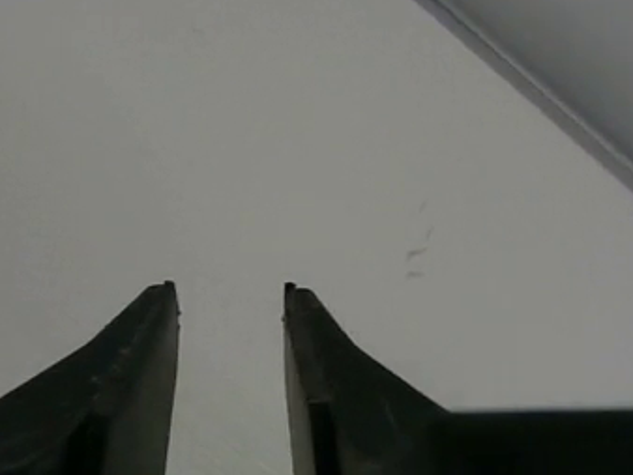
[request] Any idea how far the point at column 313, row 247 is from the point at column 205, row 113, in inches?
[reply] 5
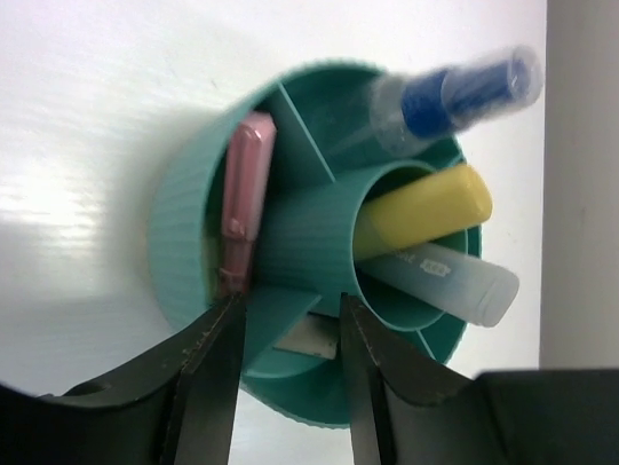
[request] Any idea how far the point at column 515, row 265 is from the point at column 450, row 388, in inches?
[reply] 15
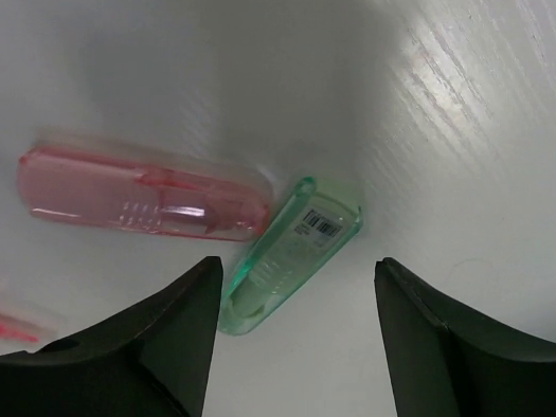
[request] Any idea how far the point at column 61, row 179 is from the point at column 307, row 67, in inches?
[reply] 4
